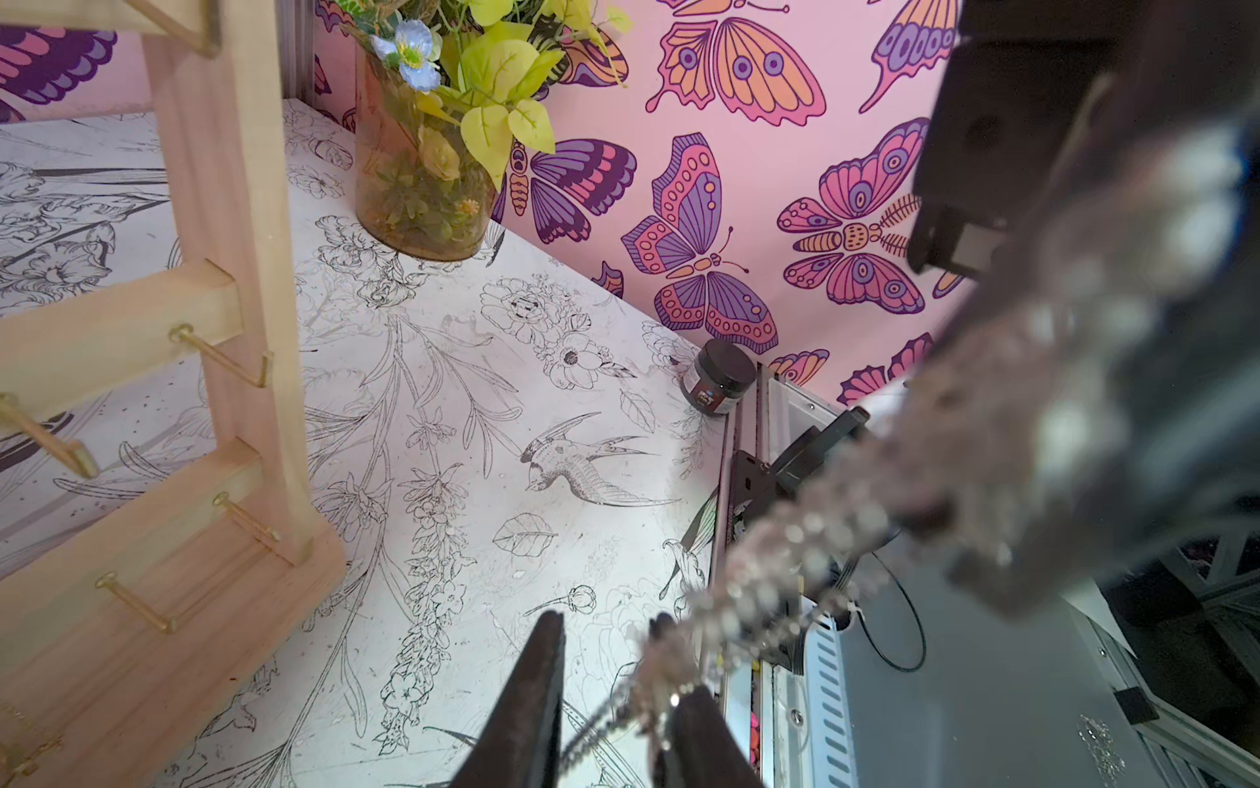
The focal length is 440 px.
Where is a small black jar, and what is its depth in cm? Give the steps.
Pixel: (719, 377)
Opposite edges: (693, 405), (741, 349)
Size in pixels = √((741 − 693)² + (405 − 349)²) = 74 px
Physical size ≈ 8.9 cm
Depth = focal length × physical size / size in pixels = 440 × 8.9 / 74 = 52.9 cm
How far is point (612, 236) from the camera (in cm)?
61.5
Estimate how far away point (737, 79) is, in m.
0.48
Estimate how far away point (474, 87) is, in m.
0.38
